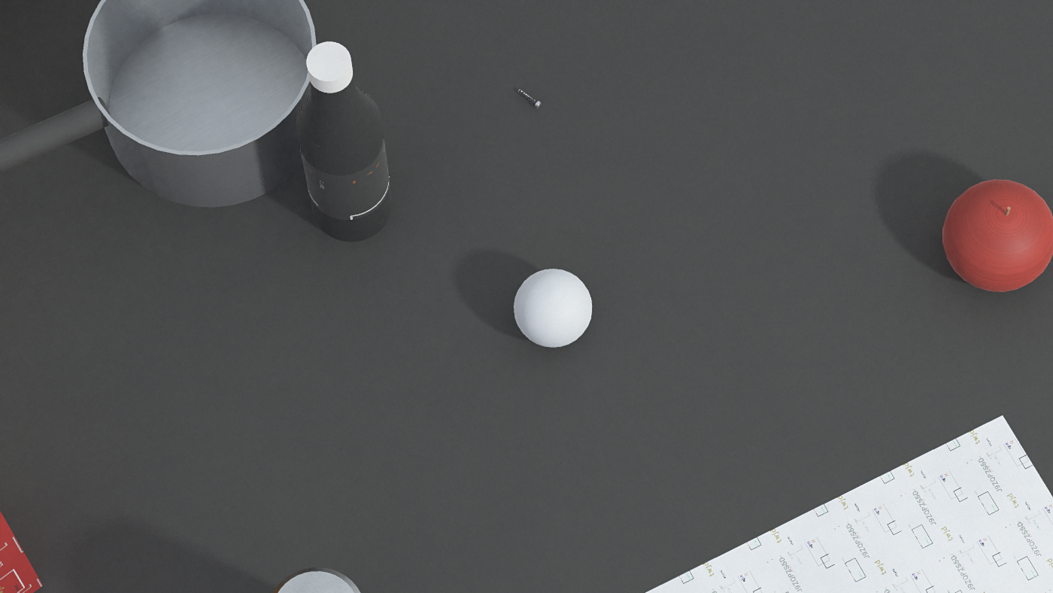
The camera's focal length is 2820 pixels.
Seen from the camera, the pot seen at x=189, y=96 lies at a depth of 2.1 meters.
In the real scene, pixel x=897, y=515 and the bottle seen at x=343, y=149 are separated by 0.5 meters, point to point.
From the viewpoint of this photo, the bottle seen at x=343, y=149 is 2.0 meters away.
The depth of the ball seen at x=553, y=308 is 2.0 meters.
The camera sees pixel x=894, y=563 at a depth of 2.0 meters.
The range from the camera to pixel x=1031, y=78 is 2.1 meters.
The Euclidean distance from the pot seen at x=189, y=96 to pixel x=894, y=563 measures 0.6 meters.
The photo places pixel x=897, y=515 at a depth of 2.0 meters.
